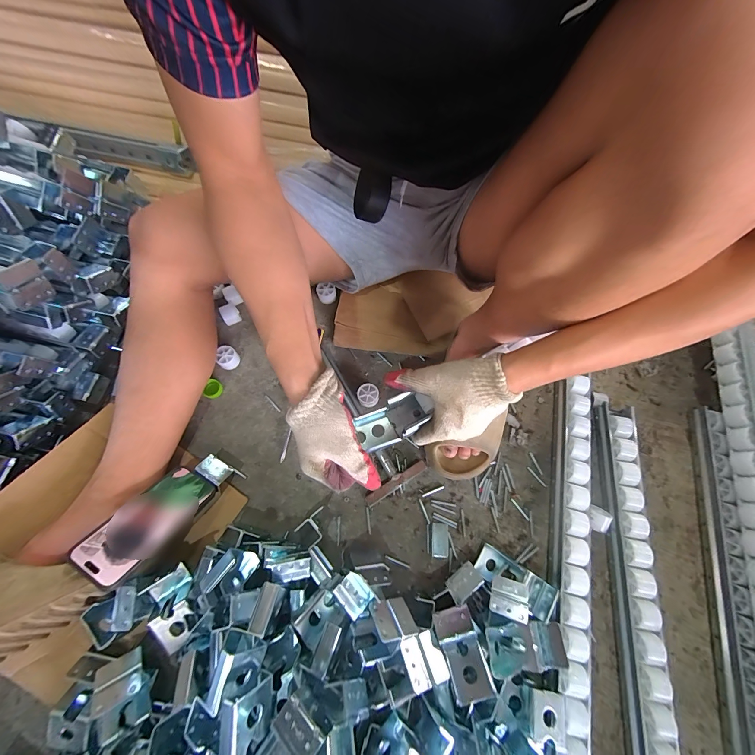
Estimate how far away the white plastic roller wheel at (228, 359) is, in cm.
53.6
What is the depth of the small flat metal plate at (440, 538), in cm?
46.6
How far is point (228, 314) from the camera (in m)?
0.551
